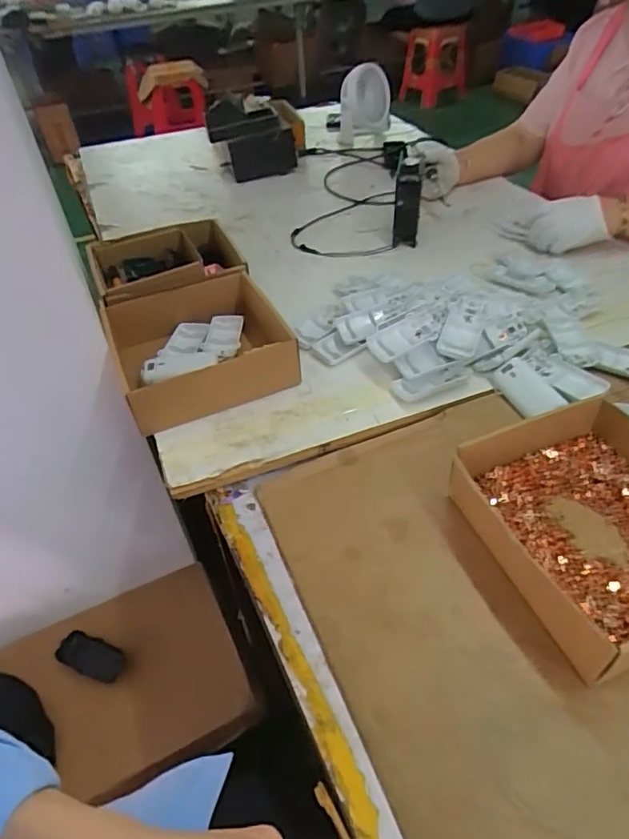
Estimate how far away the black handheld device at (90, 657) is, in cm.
86.3
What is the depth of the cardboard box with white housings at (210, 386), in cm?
70.3
